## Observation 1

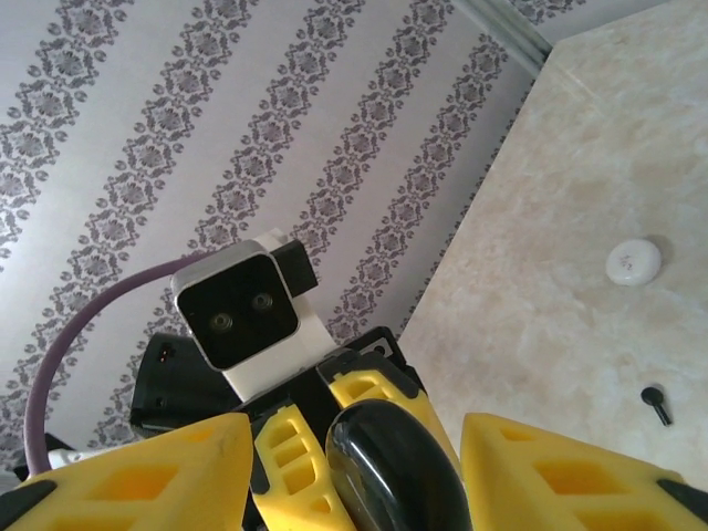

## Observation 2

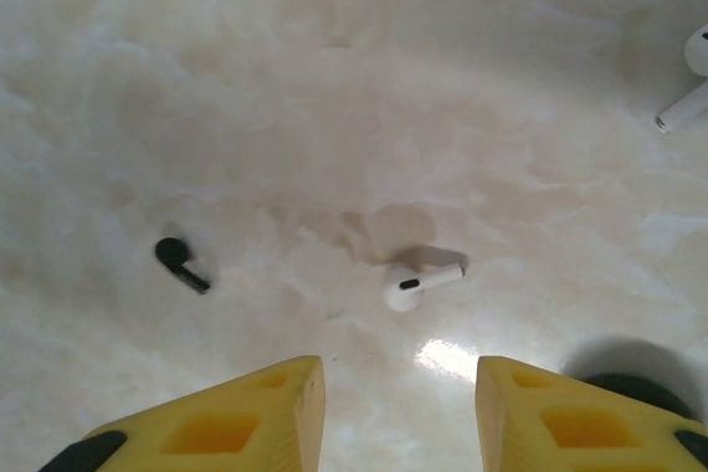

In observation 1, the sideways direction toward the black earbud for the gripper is right.
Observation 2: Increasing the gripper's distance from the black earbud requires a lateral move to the right.
